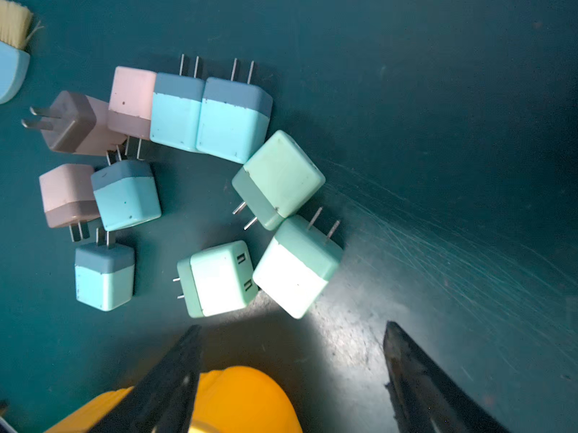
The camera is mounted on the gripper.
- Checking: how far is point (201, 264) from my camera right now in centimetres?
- 16.4 cm
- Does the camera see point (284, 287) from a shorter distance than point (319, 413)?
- yes
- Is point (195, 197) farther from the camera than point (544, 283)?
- yes
